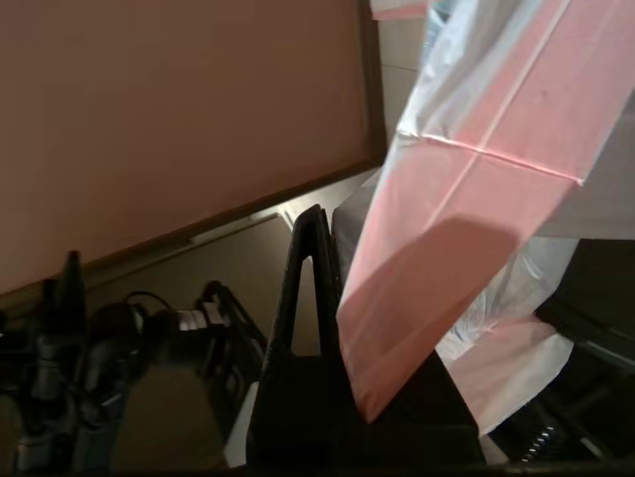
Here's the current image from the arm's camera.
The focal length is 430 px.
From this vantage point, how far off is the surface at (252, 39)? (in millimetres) approx. 647 mm
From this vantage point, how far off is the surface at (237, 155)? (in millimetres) approx. 705 mm
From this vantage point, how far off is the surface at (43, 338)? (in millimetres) approx. 459 mm
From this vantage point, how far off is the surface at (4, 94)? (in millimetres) approx. 511 mm
